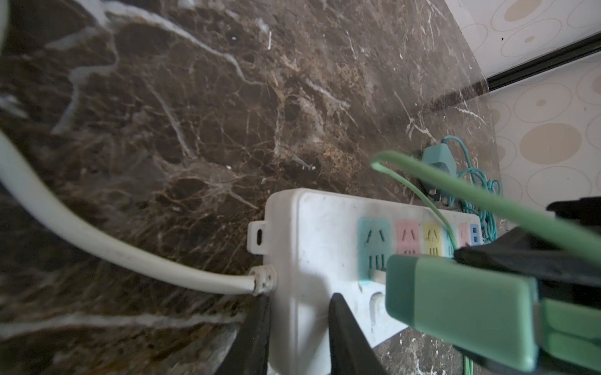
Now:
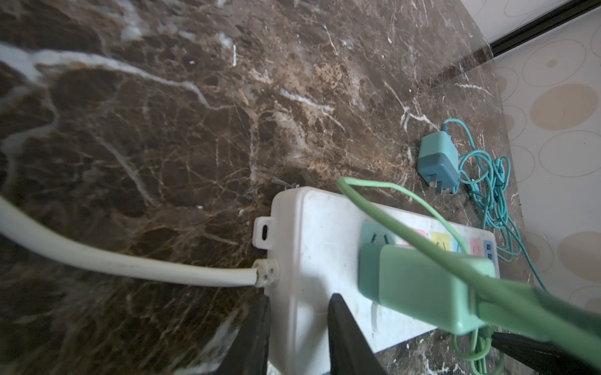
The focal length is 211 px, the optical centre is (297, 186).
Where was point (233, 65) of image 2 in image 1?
[268, 48]
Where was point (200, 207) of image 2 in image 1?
[229, 167]
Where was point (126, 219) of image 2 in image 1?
[165, 163]
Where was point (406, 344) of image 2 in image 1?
[399, 339]
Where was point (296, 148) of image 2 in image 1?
[315, 134]
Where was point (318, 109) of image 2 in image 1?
[336, 103]
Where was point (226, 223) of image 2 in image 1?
[250, 188]
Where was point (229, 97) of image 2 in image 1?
[262, 75]
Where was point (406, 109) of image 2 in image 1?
[411, 120]
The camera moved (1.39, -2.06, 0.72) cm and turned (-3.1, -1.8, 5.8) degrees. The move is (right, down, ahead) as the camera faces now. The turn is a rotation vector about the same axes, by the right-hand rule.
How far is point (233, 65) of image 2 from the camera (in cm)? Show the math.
Match in image 1: (268, 48)
Lens distortion: small, but non-square pixels can throw off triangulation
Estimated depth ≈ 11.9 cm
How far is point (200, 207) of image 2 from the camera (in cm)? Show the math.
Match in image 1: (229, 167)
Lens distortion: small
With the camera's turn undone = (229, 167) rotated by (3.1, 1.8, -5.8) degrees = (234, 162)
Shift in y = 162 − 207 = -45 px
Pixels from centre = 162 − 186 = -24 px
Depth = (focal length × move down − pixels from centre × move ahead) / shift = (211 × (-2.06) − (-24) × 0.72) / (-45) = (-434.66 − (-17.28)) / (-45) = -417.38 / (-45) = 9.3 cm
